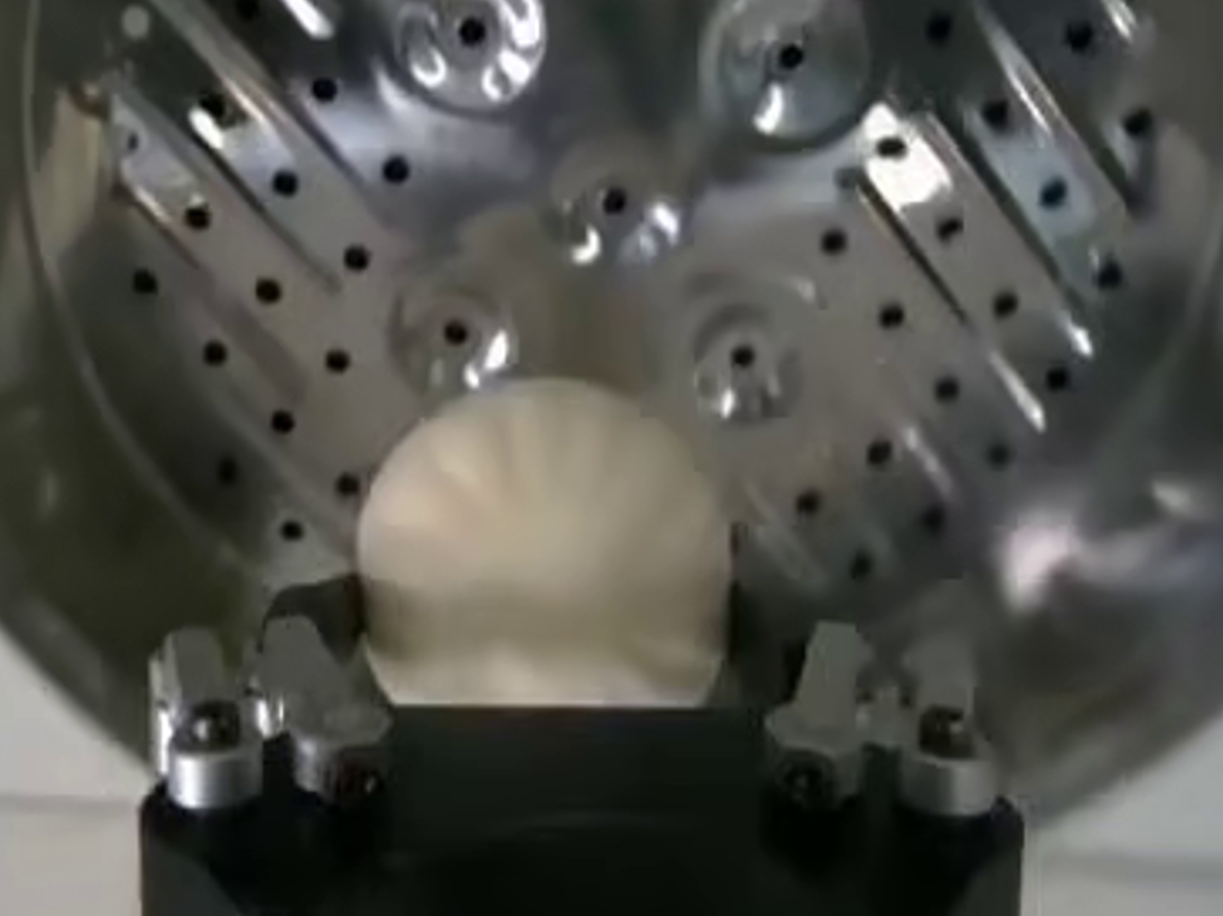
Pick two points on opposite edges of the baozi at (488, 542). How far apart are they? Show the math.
True size: about 7.8 cm
Opposite edges: (358, 542), (729, 542)
Apparent size = 729 - 358 = 371 px
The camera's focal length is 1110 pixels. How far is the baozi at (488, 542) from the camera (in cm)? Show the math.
Depth = focal length * true size / apparent size = 1110 * 7.8 / 371 = 23.3 cm
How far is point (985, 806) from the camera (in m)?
0.147
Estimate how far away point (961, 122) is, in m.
0.247
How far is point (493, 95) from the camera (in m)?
0.251
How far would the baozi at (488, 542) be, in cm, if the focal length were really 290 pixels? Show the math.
Depth = focal length * true size / apparent size = 290 * 7.8 / 371 = 6.1 cm
